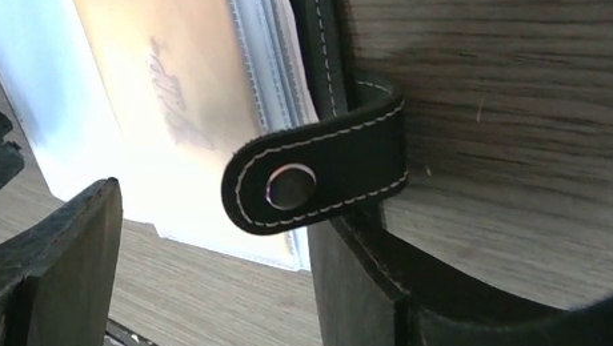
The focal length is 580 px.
The distance from the camera to the snap strap at <315, 177> is 104 mm.
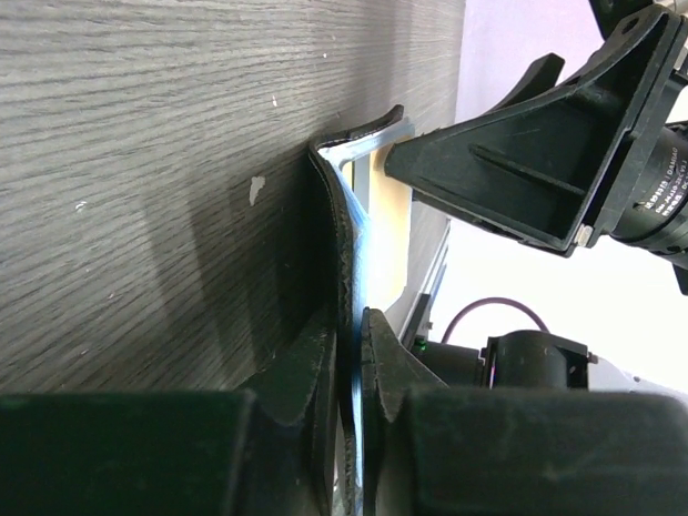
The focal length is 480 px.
The distance from the camera to the dark cover at <336, 216> is 136 mm.
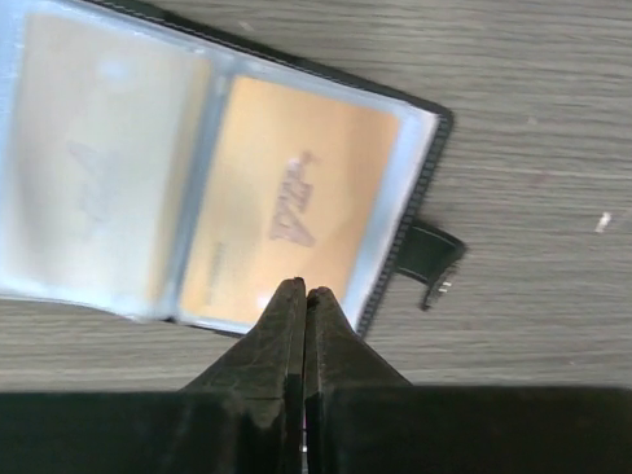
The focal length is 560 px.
The distance from the camera to the orange credit card at <294, 193> is 192 mm.
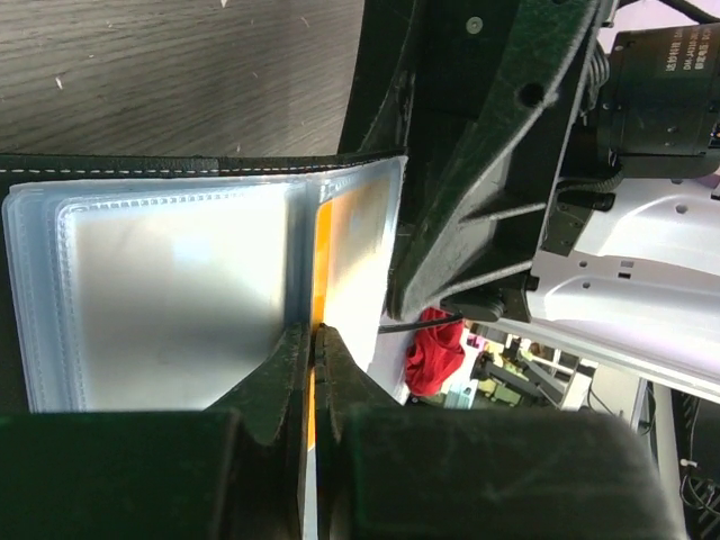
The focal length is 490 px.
The distance from the camera to the orange credit card at <320, 253> is 140 mm.
